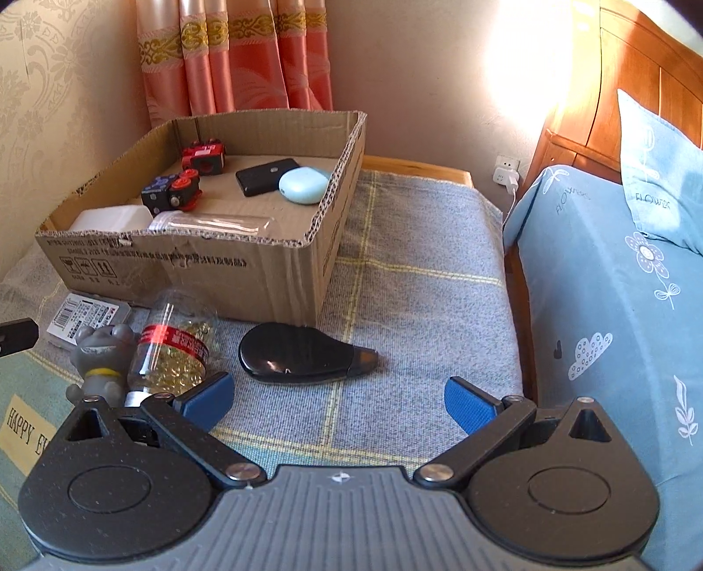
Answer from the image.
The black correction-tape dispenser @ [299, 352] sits 198 mm from the camera.
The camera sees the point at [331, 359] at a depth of 195 mm.
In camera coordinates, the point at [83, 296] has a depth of 223 mm.
